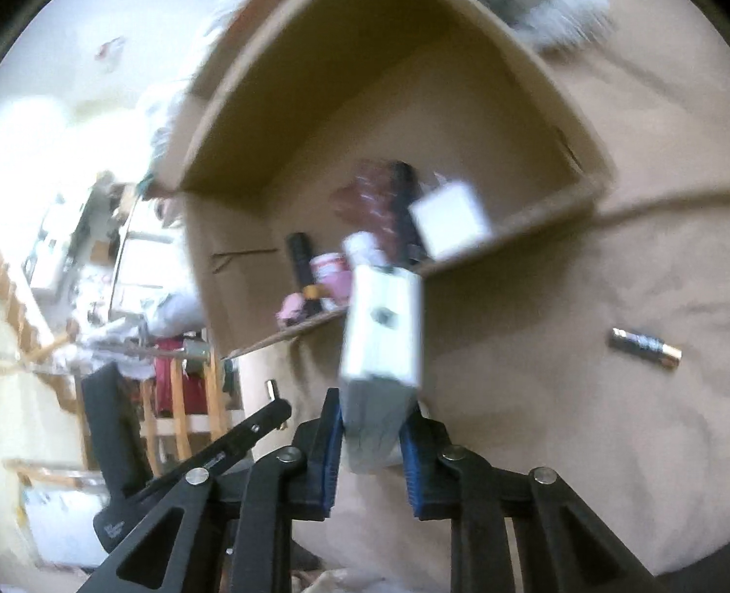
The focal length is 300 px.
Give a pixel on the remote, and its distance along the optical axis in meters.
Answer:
[381,344], 0.083 meters

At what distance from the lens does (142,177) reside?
1.553ft

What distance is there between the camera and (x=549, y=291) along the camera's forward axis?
0.142m

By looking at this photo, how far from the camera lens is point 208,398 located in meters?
1.448

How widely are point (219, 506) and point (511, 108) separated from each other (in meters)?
0.239

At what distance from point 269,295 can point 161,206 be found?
3000 millimetres

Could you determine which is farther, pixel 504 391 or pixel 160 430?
pixel 160 430

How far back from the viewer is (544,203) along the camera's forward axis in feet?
0.482

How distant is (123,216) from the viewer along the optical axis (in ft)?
7.159

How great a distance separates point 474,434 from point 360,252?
14.6cm

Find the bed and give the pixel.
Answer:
(643, 447)

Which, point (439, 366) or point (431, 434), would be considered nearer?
point (431, 434)

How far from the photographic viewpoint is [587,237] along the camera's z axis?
0.423ft

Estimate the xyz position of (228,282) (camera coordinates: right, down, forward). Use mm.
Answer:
(-131, -15, 269)

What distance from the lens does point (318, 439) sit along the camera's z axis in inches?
3.42

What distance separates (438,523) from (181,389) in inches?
67.84

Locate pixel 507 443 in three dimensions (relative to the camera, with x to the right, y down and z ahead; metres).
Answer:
(0.081, 0.082, 0.142)

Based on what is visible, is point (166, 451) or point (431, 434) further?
point (166, 451)

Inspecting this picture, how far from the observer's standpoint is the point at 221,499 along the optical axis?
6.1cm
